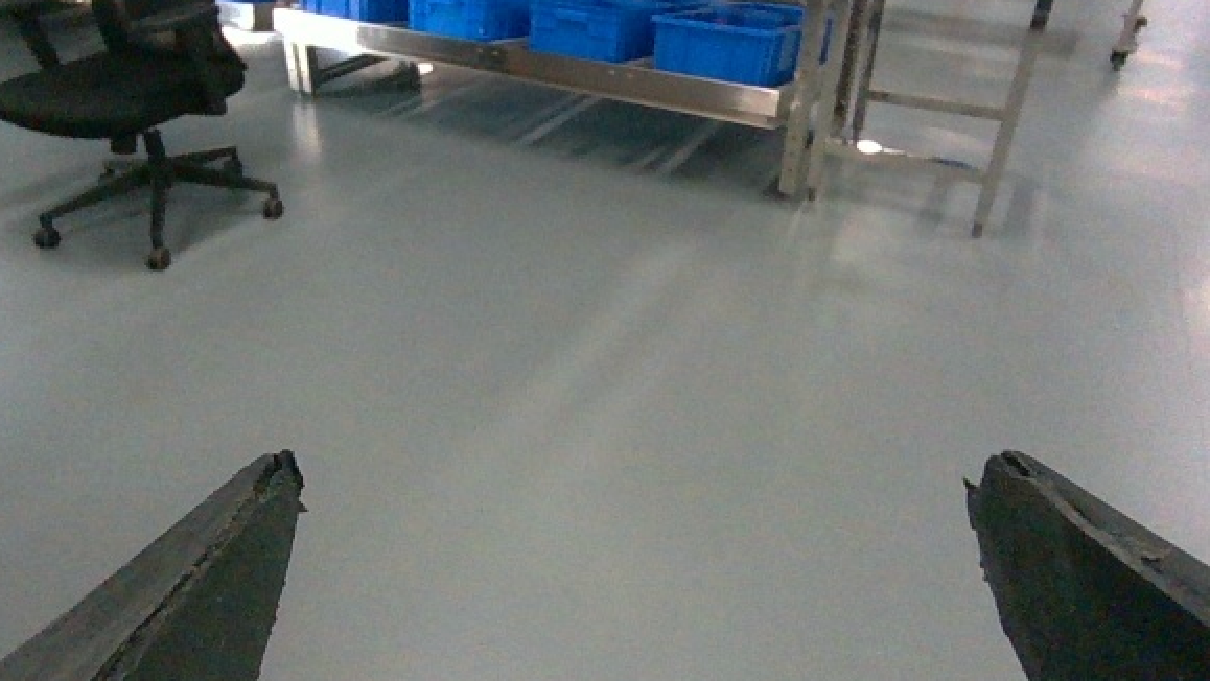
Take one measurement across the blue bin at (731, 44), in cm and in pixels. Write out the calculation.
True span ~ 40.0 cm
Edge pixels: (655, 44), (799, 44)
Span in the image = 799 - 655 = 144 px
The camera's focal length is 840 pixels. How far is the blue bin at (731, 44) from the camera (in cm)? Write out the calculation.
Distance = focal length * true span / span in the image = 840 * 40.0 / 144 = 233.3 cm
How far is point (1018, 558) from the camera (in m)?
0.09
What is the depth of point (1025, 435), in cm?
158.1
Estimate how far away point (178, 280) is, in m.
2.07
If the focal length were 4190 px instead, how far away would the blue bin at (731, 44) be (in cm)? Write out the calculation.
Distance = focal length * true span / span in the image = 4190 * 40.0 / 144 = 1163.9 cm
